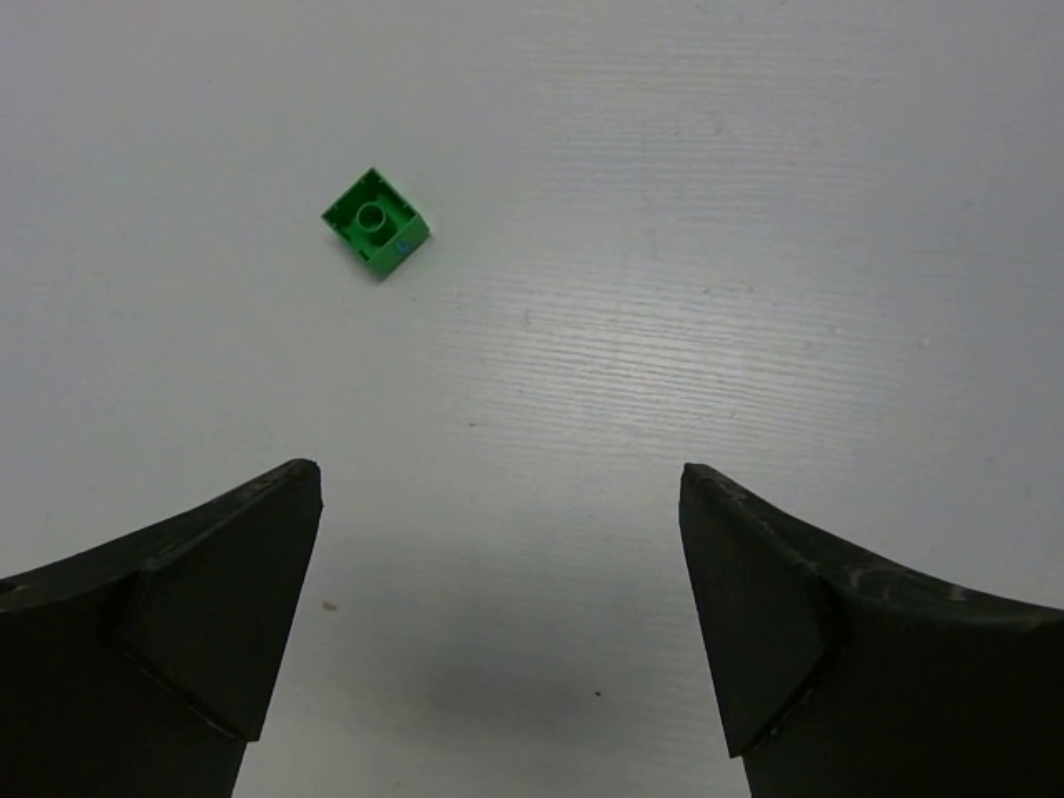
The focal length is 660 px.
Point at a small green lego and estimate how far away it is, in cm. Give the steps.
Position in the image: (383, 228)
Opposite edges: (346, 191), (407, 254)
Span in the image = sqrt((407 - 346)**2 + (254 - 191)**2) = 88 px
True span ~ 3.7 cm
Distance from the camera = focal length * true span / span in the image = 660 * 3.7 / 88 = 27.8 cm
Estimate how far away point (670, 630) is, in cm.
27.1
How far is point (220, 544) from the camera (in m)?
0.102
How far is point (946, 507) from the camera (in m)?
0.264
